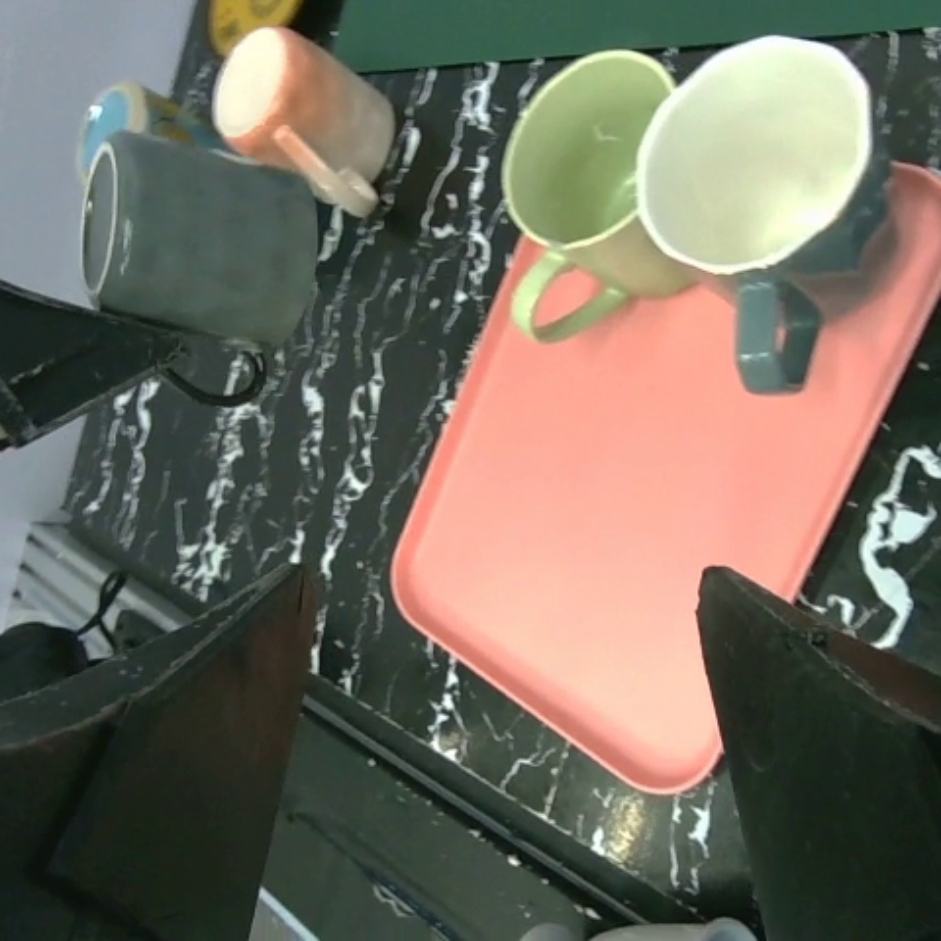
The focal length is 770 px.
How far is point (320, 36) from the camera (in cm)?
59.7
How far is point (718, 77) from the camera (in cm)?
27.2
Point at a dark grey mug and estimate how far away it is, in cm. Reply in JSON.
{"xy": [198, 236], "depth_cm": 33.5}
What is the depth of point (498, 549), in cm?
43.7
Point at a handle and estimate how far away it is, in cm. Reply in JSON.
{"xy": [342, 187], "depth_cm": 51.1}
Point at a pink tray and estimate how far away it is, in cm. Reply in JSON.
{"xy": [608, 461], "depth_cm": 40.4}
